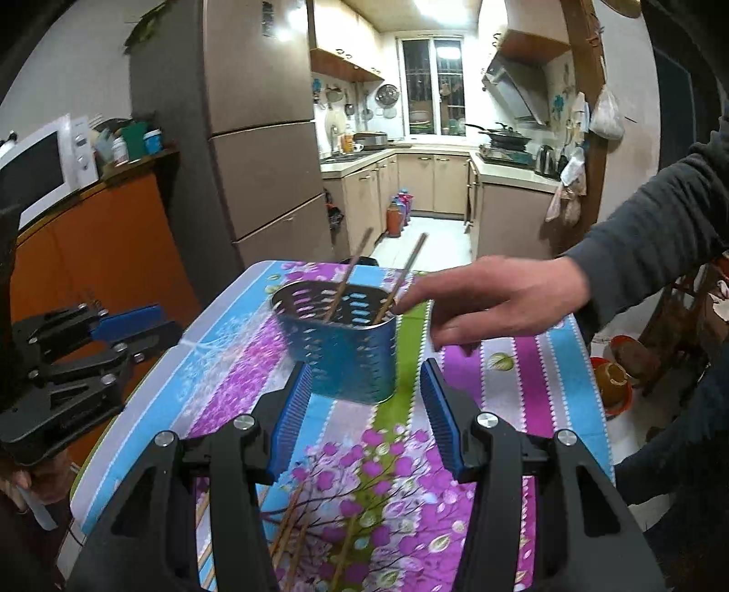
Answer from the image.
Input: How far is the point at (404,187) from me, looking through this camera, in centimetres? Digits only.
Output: 289.4
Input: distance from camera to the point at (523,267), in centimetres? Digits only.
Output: 20.3
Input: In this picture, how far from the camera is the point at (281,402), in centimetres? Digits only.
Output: 9.3
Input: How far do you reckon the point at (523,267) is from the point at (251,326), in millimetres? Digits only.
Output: 474
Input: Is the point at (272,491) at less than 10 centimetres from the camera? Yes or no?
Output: no
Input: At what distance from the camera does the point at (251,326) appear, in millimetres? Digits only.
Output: 511
